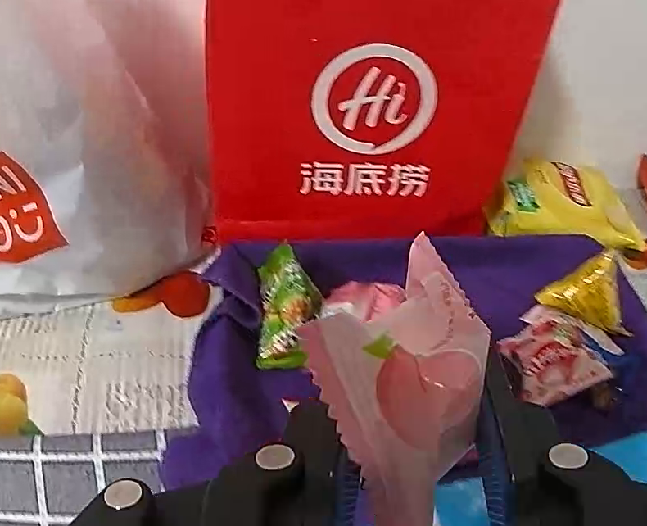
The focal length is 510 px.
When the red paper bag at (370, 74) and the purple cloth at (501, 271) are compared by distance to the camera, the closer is the red paper bag.
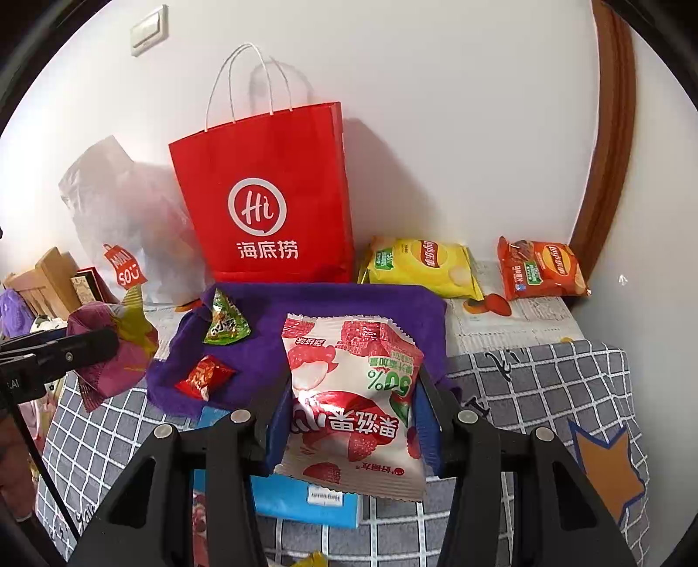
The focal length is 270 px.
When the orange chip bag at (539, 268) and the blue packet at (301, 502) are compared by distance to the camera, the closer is the blue packet.
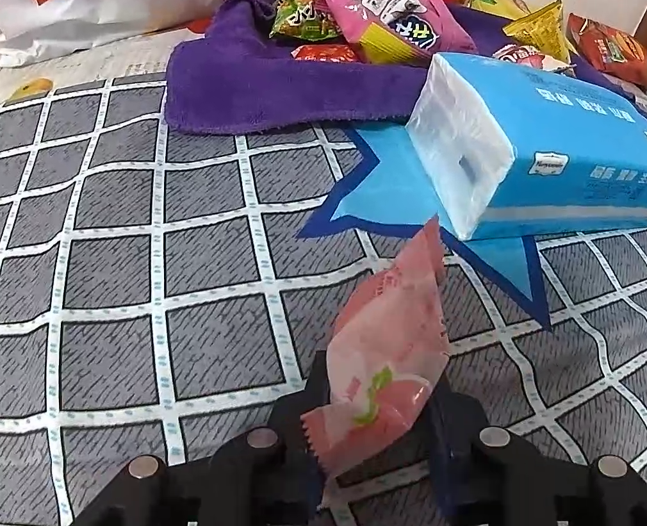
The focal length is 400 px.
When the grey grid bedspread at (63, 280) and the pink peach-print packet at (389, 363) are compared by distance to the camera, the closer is the pink peach-print packet.
